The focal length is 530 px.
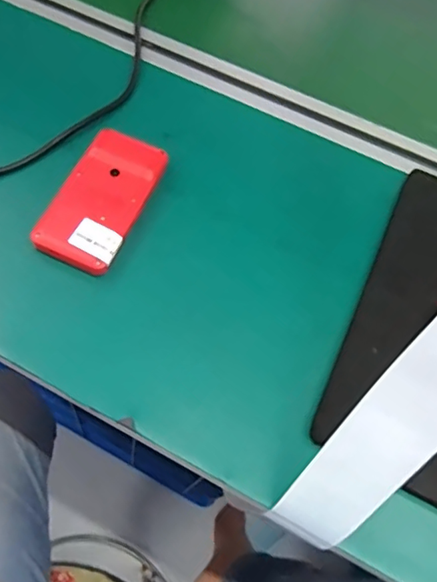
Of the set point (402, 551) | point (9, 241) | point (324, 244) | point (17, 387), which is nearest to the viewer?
point (402, 551)

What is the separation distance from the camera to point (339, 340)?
0.397 m

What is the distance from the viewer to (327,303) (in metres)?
0.412

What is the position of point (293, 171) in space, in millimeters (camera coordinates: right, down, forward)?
(64, -106, 475)

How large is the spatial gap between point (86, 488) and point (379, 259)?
822mm

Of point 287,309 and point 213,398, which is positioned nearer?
point 213,398

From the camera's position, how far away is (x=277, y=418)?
14.25 inches

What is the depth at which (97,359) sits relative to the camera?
1.201ft

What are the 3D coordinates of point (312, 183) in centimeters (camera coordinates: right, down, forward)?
(8.0, -9.4, 47.0)

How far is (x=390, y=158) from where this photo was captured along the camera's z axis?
48.2cm

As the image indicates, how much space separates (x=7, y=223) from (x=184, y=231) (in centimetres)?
13.8

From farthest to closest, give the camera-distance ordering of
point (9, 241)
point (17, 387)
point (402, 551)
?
point (17, 387)
point (9, 241)
point (402, 551)

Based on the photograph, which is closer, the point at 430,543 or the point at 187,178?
the point at 430,543

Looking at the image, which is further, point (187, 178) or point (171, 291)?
point (187, 178)

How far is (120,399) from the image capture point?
356mm

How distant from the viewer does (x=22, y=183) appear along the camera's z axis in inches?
16.05

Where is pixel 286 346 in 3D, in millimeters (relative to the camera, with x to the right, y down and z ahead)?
(47, 39, 392)

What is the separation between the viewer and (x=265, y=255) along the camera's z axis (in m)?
0.429

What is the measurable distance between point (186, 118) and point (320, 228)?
0.156 meters

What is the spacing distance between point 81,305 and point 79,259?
0.034 metres

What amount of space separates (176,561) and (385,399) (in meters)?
0.823

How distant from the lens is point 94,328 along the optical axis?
0.375 meters

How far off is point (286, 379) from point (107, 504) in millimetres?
782
